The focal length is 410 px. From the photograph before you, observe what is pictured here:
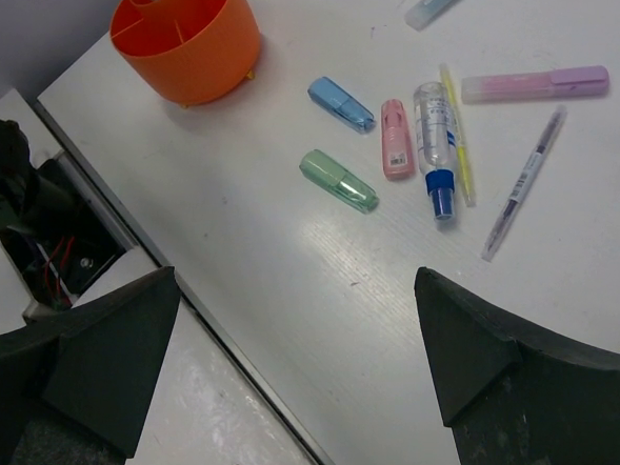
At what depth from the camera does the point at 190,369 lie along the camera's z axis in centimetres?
36.0

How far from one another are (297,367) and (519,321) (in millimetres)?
265

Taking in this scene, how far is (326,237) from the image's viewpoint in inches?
14.72

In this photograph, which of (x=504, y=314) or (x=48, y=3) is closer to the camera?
(x=504, y=314)

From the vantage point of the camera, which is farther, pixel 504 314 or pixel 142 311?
pixel 142 311

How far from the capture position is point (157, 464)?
337mm

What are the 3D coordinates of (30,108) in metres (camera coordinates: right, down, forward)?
(-0.401, -0.177, 0.583)

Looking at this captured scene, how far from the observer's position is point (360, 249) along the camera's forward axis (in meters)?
0.360

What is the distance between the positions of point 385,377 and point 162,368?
0.645ft

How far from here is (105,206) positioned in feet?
1.533

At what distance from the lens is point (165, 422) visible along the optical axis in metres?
0.349

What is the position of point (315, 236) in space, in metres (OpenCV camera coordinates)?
(0.005, 0.003, 0.378)

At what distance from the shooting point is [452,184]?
0.336 metres

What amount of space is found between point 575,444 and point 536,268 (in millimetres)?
282

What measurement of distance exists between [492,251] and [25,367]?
31.9 centimetres

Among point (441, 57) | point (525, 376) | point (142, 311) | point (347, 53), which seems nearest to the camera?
point (525, 376)

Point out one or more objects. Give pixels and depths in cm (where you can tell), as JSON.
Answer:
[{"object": "green capsule", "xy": [339, 179], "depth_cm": 38.0}, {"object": "cup", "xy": [187, 34], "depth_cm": 42.3}, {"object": "grey pen", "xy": [523, 182], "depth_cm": 33.3}, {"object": "blue capsule", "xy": [341, 101], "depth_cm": 41.2}, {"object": "clear blue-tipped pen", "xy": [436, 134]}, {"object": "pink capsule", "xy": [396, 150], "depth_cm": 37.2}]

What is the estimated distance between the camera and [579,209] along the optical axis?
317 millimetres
